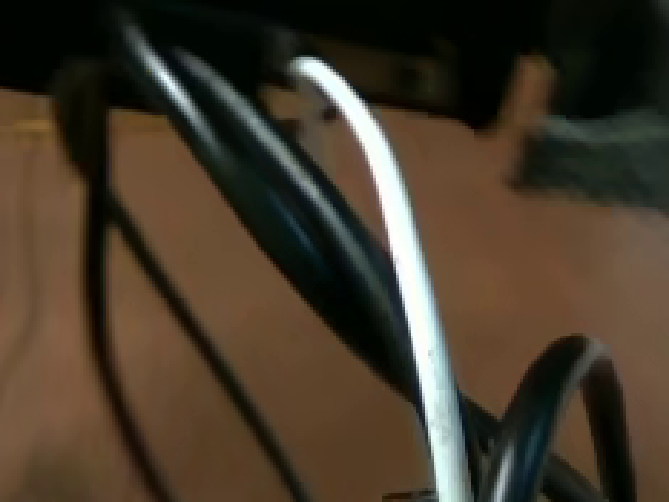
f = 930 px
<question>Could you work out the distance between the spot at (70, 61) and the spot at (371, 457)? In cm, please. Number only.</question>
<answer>37.0</answer>
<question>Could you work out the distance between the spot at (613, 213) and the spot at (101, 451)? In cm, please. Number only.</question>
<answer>45.8</answer>
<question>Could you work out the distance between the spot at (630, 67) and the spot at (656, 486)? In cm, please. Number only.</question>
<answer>37.5</answer>
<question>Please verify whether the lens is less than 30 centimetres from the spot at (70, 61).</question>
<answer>Yep</answer>
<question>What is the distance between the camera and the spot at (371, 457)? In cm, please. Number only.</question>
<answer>49.3</answer>
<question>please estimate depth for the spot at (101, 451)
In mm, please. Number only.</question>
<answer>501</answer>
